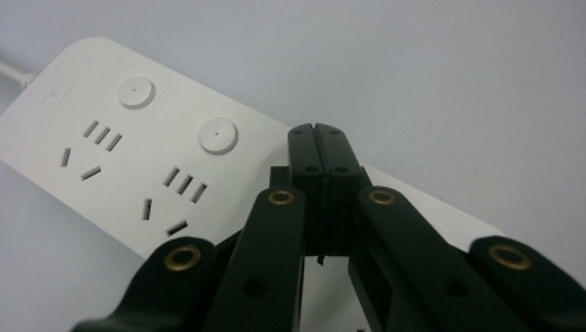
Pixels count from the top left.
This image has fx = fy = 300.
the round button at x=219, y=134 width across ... 1.4 cm
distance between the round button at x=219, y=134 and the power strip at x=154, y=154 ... 2.7 cm
